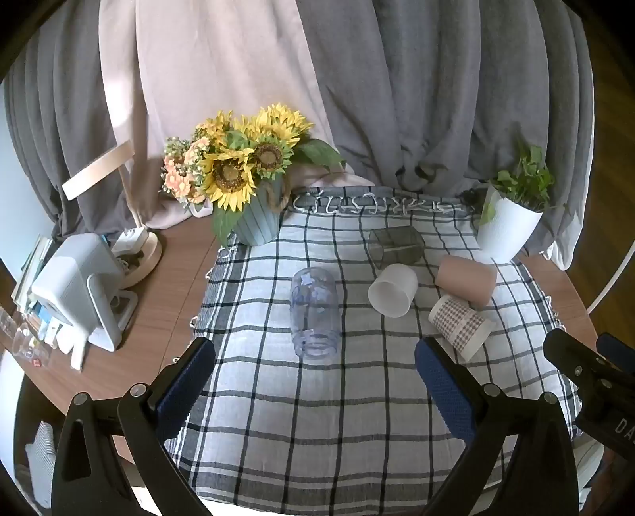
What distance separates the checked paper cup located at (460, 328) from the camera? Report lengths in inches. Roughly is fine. 11 in
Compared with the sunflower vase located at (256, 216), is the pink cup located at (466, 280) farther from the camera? no
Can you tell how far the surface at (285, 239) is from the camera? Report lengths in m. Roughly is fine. 0.51 m
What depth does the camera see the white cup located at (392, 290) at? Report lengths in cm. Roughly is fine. 34 cm
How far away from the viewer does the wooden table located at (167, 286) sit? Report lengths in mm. 441 mm
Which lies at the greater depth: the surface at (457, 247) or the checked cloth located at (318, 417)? the surface at (457, 247)
